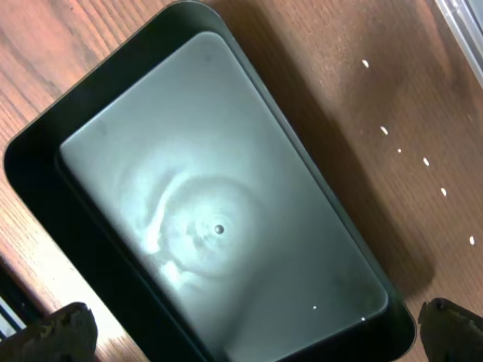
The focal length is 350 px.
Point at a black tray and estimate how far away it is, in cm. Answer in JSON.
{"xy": [166, 179], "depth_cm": 27.0}
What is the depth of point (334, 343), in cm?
28.2
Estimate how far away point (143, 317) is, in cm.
28.2
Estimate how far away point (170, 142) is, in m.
0.263
